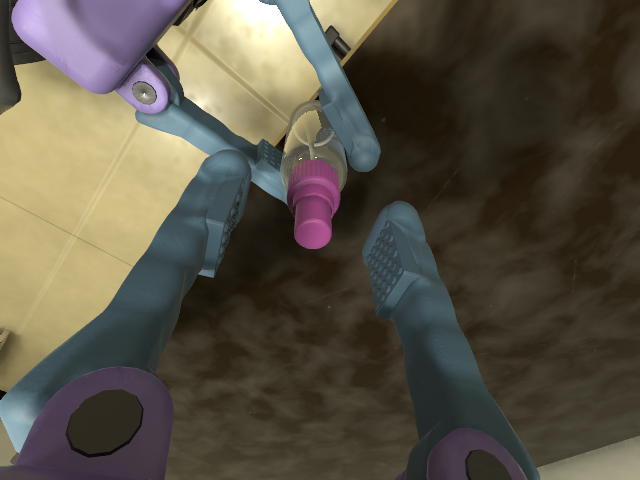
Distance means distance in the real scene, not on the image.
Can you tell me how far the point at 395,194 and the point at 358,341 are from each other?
16.3 centimetres

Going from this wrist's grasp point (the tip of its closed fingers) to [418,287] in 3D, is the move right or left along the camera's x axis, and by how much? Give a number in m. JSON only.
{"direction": "right", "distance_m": 0.033}

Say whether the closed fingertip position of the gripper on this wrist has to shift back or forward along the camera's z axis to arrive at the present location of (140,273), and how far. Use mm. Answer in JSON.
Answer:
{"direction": "back", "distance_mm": 61}

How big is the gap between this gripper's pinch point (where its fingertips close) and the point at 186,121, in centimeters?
7.2

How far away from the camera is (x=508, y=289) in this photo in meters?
0.293

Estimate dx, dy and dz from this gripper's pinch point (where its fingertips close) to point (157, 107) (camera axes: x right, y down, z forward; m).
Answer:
(-0.065, -0.045, 0.011)

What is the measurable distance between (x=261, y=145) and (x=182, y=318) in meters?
0.209

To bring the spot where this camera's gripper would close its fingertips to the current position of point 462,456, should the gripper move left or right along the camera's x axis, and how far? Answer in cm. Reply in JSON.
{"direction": "right", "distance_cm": 2.9}

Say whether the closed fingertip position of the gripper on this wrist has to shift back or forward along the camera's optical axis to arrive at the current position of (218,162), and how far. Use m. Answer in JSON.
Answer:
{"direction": "back", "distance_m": 0.021}

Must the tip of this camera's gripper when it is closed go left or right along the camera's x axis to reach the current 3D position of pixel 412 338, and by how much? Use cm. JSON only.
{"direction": "right", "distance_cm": 3.0}

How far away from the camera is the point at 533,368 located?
0.361 meters

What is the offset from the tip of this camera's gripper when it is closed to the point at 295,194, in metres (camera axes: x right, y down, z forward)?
(-0.006, -0.007, 0.001)

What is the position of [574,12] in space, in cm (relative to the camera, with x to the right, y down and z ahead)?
(12.9, -11.5, 17.5)

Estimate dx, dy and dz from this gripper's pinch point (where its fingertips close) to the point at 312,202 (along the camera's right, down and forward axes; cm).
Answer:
(0.1, -0.2, -0.9)

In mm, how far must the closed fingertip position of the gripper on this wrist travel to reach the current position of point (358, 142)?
51

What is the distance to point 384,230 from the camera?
130 millimetres

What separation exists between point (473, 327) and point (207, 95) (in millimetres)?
873

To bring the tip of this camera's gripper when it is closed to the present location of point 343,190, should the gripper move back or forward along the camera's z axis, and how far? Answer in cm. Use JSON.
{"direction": "forward", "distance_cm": 10.2}

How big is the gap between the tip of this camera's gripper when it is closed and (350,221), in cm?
12.0

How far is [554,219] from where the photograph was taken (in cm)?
25.0
